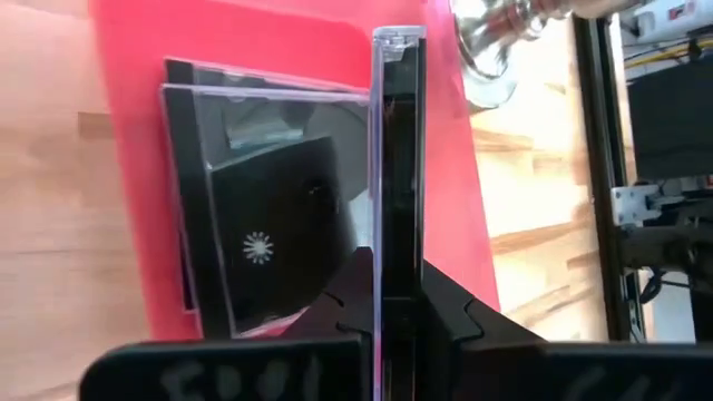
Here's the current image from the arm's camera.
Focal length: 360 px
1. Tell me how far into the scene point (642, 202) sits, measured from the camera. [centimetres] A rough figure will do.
52 centimeters
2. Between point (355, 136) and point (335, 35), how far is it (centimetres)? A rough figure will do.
7 centimeters
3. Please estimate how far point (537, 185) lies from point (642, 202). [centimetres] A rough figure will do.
25 centimeters
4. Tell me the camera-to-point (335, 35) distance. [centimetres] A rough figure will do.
25 centimeters
